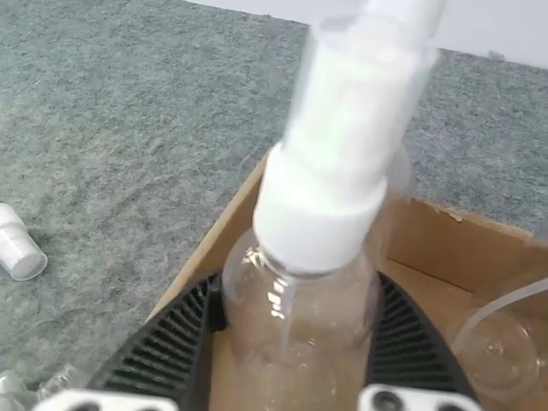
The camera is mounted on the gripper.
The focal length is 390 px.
Operator: Estimate the true distance between the point at (498,67) and the point at (138,122). (in millimeters)
Robot: 309 millimeters
Operator: quick q: the point at (229,81) under 700 millimeters from the cam?
Robot: yes
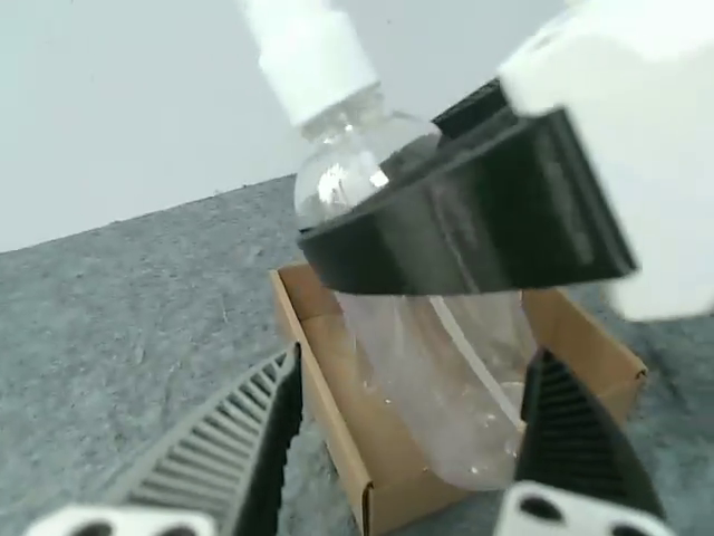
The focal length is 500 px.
Operator: Estimate the true distance between the point at (249,439) and the point at (184,395). (in millimeters)
Robot: 208 millimeters
Operator: quick q: the point at (184,395) under 200 millimeters from the cam?
Robot: no
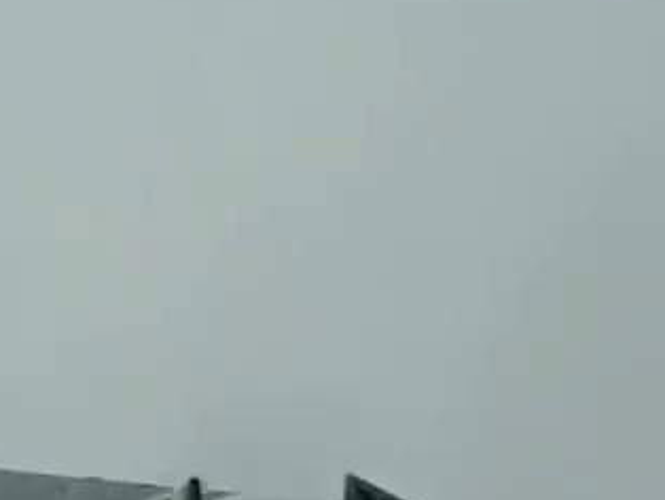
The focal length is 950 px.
Operator: Estimate the true distance between the point at (414,75) and the point at (634,58). (in millimeters)
Robot: 106 millimeters
Operator: quick q: the point at (414,75) under 1100 millimeters from the cam?
Robot: yes
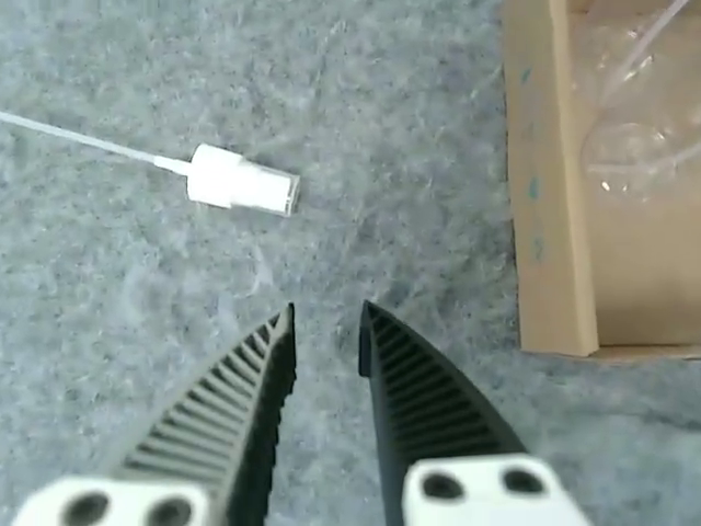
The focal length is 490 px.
Operator: Estimate the true distance between the point at (324,181) and the point at (207,78). (in millimeters)
Robot: 68 millimeters
Operator: quick q: the point at (653,156) under 500 millimeters from the cam?
Robot: yes
